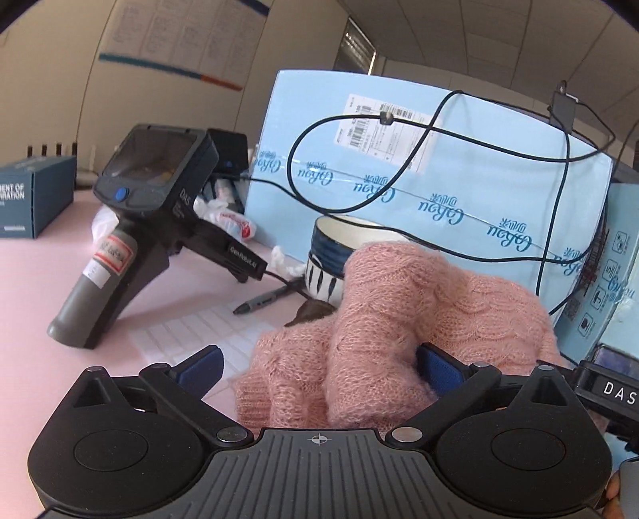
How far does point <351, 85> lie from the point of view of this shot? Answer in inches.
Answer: Somewhere near 12.9 in.
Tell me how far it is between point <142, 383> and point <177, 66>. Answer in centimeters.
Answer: That's roughly 195.4 cm.
